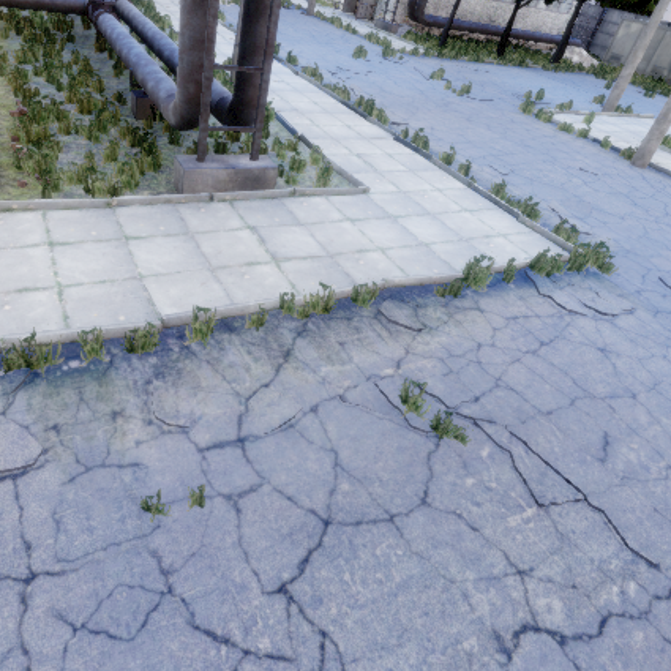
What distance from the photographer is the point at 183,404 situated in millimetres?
5103

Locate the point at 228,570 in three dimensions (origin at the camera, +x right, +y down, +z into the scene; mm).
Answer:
(-857, 1804, 4109)

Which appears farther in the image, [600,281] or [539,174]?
[539,174]

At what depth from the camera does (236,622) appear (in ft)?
12.7

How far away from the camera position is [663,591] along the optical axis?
498cm

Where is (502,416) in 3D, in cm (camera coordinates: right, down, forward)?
(191, 89, 619)

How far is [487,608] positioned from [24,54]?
16006 mm

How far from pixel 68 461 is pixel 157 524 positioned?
1.00m

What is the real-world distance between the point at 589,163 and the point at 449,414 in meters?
13.6

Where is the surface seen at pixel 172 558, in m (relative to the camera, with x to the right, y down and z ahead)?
(-1.29, 1.71, 4.07)

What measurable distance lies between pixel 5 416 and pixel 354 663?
3614mm

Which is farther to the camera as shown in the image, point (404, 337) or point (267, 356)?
point (404, 337)

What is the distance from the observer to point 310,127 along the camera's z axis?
12879 mm

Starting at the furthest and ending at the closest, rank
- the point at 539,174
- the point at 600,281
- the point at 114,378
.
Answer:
the point at 539,174
the point at 600,281
the point at 114,378

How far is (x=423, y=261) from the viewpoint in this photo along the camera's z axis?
339 inches

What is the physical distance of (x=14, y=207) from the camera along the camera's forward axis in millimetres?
6988

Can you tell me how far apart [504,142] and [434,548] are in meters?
14.1

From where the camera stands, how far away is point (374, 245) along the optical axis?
8659 mm

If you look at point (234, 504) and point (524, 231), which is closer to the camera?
point (234, 504)

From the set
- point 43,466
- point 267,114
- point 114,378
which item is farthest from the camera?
point 267,114

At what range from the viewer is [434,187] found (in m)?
11.4

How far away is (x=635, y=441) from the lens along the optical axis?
6409 mm

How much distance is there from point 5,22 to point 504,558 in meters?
19.9
